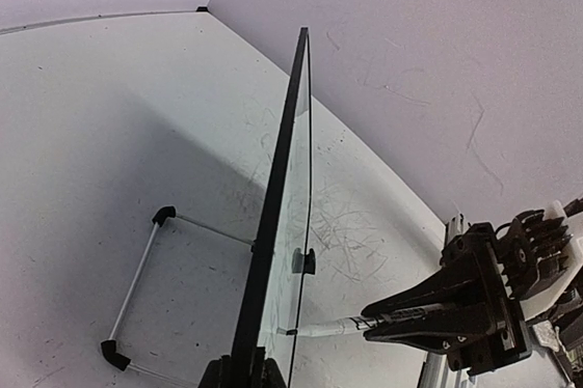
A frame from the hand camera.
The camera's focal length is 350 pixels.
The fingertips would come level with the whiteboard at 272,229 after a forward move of 1.1 inches.
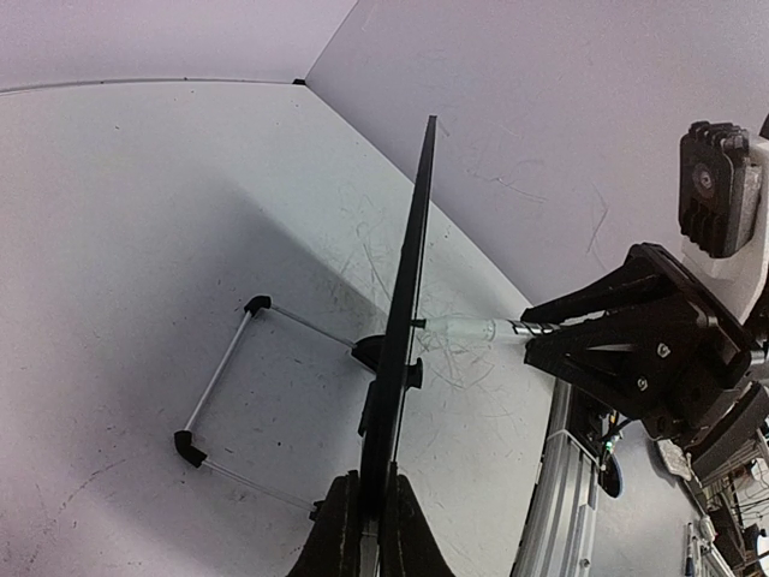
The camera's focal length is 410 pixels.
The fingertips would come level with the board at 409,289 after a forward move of 1.6 inches.
